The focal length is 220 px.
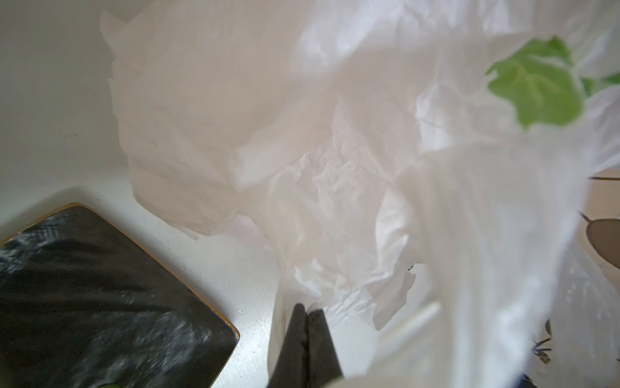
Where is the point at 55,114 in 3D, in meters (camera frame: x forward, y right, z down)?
(0.195, -0.230, -0.067)

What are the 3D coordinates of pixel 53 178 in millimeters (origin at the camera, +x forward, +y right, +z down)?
(190, -225, -13)

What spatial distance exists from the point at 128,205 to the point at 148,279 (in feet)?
0.233

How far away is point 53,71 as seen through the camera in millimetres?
199

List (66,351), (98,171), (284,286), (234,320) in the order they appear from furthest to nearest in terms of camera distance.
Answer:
(234,320) → (98,171) → (66,351) → (284,286)

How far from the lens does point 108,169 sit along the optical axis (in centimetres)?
21.0

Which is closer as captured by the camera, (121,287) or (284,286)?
(284,286)

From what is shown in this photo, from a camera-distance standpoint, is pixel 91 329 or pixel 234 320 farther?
pixel 234 320

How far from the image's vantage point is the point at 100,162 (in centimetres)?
20.8

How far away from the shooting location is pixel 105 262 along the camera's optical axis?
188mm

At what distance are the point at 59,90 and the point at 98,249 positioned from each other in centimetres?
14.3

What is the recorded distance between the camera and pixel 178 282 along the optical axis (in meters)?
0.213

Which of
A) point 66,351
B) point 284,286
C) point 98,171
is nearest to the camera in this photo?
point 284,286

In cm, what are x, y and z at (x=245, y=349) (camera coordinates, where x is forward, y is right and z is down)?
(25.6, -7.6, 17.2)

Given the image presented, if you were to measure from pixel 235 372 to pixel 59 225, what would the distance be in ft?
0.710

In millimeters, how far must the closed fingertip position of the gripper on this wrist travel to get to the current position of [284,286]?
17

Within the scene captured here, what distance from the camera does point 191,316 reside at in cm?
21.6

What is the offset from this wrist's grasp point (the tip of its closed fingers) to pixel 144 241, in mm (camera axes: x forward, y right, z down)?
(124, -165, -6)

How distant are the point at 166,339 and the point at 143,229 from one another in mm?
102

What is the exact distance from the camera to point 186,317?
214 mm

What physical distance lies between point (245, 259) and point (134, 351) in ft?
0.400

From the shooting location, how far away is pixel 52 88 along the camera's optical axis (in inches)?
7.75

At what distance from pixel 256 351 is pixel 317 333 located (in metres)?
0.241

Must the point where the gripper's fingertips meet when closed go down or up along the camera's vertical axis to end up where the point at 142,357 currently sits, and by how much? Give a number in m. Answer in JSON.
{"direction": "down", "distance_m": 0.088}

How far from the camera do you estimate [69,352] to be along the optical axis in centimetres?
17.3

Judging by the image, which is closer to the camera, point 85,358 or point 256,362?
point 85,358
